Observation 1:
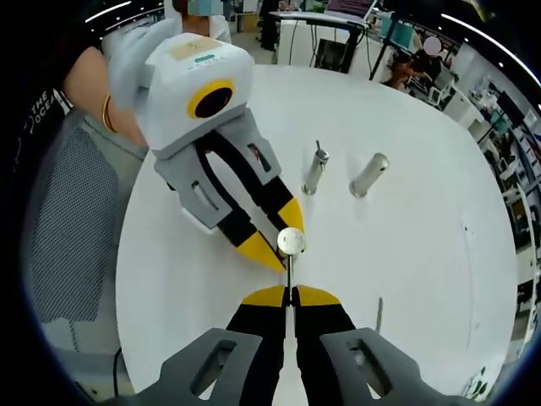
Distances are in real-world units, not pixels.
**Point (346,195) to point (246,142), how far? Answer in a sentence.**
The distance from point (346,195) to point (246,142) is 5.6 inches.

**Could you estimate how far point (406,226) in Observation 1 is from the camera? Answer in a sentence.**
The camera is separated from point (406,226) in Observation 1 by 8.0 inches.

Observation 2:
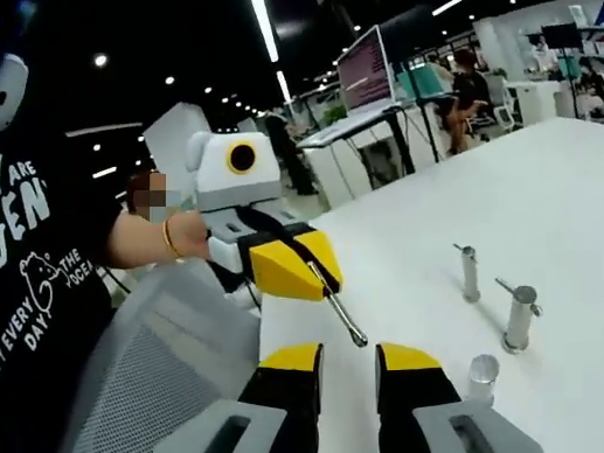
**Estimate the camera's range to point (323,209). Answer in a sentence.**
The camera sees point (323,209) at a depth of 108.9 inches.

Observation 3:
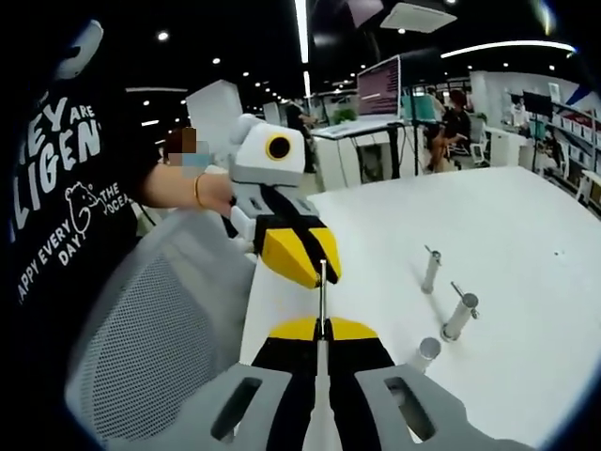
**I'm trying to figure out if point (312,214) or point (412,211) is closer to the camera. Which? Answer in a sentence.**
Comparing how far point (312,214) and point (412,211) are from the camera, the nearer is point (312,214).

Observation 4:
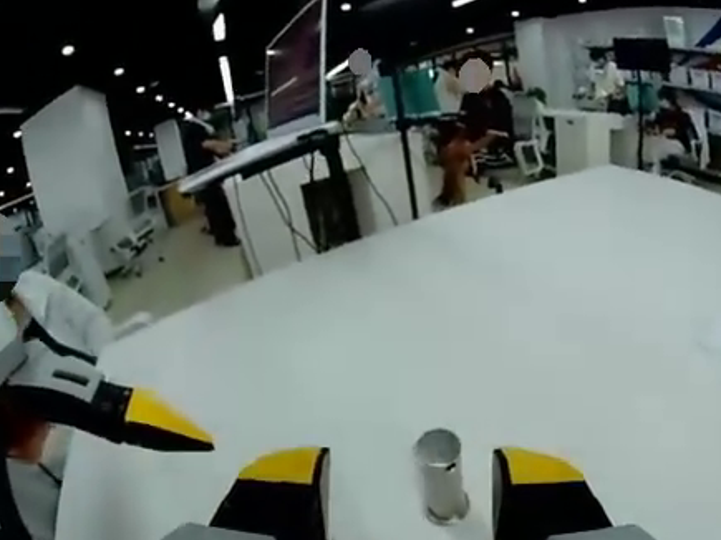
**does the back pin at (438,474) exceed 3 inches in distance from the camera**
Yes

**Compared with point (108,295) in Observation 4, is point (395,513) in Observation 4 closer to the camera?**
Yes

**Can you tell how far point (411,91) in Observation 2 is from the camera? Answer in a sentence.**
The distance between the camera and point (411,91) in Observation 2 comes out to 60.2 inches.

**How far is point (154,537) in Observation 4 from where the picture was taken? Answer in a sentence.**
The photo places point (154,537) in Observation 4 at a depth of 6.0 inches.

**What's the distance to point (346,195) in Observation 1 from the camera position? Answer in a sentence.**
In camera coordinates, point (346,195) in Observation 1 has a depth of 8.5 inches.

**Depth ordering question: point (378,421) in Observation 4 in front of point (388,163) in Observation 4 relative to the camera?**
Yes

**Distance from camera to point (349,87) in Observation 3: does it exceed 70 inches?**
Yes

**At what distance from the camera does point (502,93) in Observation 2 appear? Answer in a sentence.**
The distance from the camera to point (502,93) in Observation 2 is 69.5 inches.

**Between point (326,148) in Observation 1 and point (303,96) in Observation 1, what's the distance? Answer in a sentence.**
Point (326,148) in Observation 1 and point (303,96) in Observation 1 sit about 5.9 inches from each other.

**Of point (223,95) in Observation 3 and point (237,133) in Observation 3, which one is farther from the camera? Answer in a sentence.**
Between point (237,133) in Observation 3 and point (223,95) in Observation 3, the object deeper in the scene is point (223,95) in Observation 3.

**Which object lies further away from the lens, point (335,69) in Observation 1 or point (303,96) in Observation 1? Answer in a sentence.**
Ranking point (335,69) in Observation 1 and point (303,96) in Observation 1 by depth, the farther comes out as point (335,69) in Observation 1.

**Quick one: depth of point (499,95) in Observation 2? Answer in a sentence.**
The camera sees point (499,95) in Observation 2 at a depth of 69.5 inches.

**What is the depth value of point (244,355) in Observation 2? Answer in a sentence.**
The depth of point (244,355) in Observation 2 is 11.5 inches.

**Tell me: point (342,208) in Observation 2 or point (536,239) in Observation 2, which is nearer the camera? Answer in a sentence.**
Between point (536,239) in Observation 2 and point (342,208) in Observation 2, the nearer to the camera turns out to be point (536,239) in Observation 2.

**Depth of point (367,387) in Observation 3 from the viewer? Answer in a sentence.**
Point (367,387) in Observation 3 has a depth from the camera of 1.7 inches.

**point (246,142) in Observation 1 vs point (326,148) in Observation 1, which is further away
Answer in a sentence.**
Of point (246,142) in Observation 1 and point (326,148) in Observation 1, the camera is farther from point (326,148) in Observation 1.

